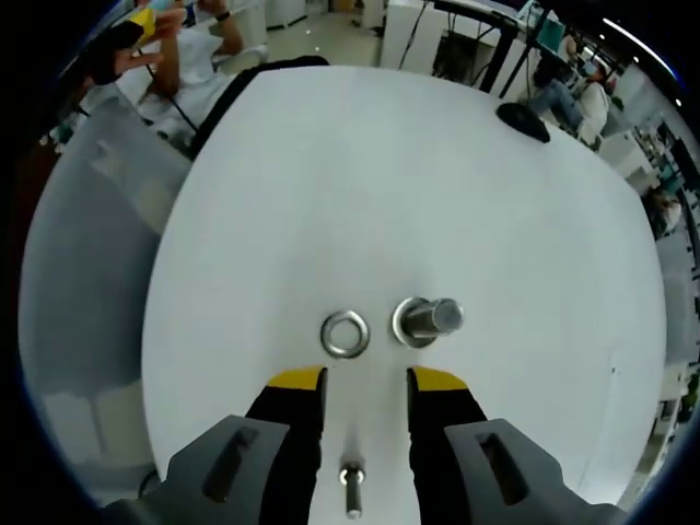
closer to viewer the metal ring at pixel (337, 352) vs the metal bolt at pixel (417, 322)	The metal bolt
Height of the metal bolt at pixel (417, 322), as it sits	0.067 m
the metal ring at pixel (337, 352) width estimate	0.035 m
